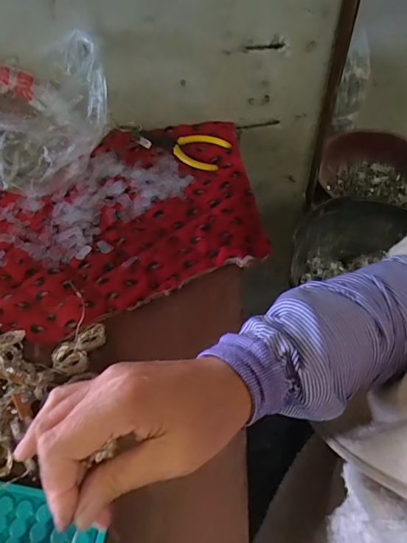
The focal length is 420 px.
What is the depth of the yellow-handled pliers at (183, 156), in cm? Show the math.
Edges: (139, 134), (232, 148)
True size across the view: about 11.3 cm
Size in pixels = sqrt((232 - 139)^2 + (148 - 134)^2) = 94 px
Depth = focal length * true size / size in pixels = 420 * 11.3 / 94 = 50.5 cm
